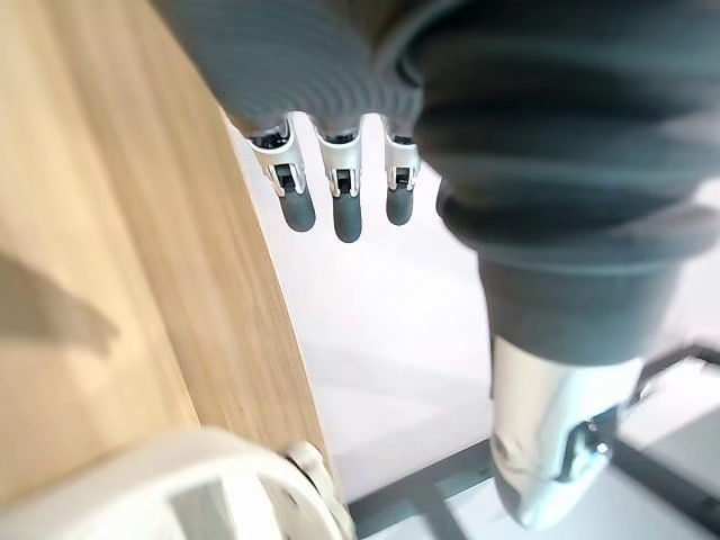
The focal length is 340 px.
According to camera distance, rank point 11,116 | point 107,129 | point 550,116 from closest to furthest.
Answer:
point 550,116 → point 11,116 → point 107,129

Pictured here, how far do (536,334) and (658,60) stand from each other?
44 millimetres

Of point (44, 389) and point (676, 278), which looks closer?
point (676, 278)

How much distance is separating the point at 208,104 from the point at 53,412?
0.518ft

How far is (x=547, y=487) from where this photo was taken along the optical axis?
85 millimetres

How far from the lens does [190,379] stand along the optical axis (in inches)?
7.57

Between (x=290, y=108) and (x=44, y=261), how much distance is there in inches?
5.04

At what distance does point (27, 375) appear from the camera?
0.111m

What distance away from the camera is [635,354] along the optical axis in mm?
61

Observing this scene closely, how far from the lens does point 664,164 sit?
0.047m

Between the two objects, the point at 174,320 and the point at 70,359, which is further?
the point at 174,320

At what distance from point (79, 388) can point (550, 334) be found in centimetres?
16.4

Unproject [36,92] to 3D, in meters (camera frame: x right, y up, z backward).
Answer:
(-0.150, 0.084, -0.149)

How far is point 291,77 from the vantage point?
2.41 inches

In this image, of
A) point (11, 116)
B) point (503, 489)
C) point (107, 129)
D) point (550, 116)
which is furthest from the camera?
point (107, 129)

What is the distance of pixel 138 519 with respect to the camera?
0.101 meters

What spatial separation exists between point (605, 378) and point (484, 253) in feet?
0.107

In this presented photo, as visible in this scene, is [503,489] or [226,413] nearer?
[503,489]

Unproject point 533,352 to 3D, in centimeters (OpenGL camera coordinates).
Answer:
(3.2, -1.4, -6.6)

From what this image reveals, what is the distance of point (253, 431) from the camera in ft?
0.685

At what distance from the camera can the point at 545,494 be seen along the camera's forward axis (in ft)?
0.285

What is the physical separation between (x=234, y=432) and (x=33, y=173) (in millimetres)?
161

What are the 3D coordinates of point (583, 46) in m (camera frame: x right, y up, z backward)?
(0.026, 0.029, -0.042)
